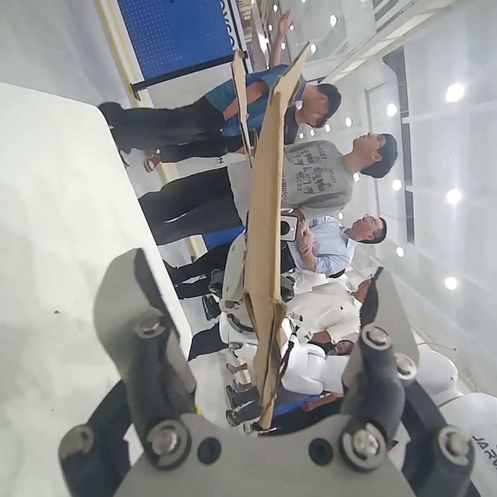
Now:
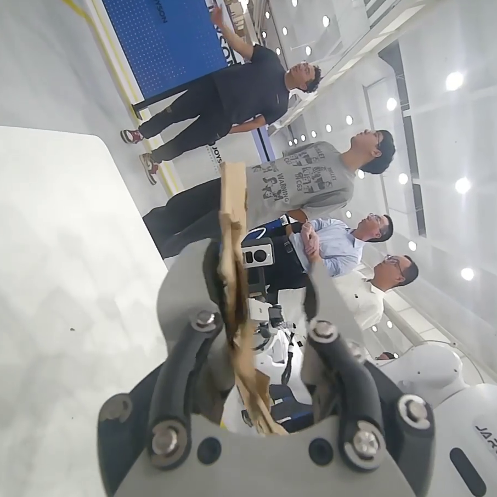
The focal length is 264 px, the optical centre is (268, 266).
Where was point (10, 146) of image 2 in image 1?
[1, 102]
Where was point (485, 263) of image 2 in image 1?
[469, 274]
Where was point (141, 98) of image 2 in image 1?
[141, 78]
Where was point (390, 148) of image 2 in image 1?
[392, 153]
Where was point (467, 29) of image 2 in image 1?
[473, 42]
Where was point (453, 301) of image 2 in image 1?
[435, 309]
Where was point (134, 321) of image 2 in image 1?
hidden
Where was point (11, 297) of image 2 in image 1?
out of view
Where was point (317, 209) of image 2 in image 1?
[315, 210]
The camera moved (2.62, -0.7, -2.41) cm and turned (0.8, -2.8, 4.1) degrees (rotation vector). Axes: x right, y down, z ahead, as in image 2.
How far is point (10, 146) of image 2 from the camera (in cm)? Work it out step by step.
Same point in image 1: (1, 102)
Lens distortion: too large to triangulate
Depth by eye ≈ 31.4 cm
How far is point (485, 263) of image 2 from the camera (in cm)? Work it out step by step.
Same point in image 1: (469, 274)
Lens distortion: too large to triangulate
Depth by eye ≈ 322.3 cm
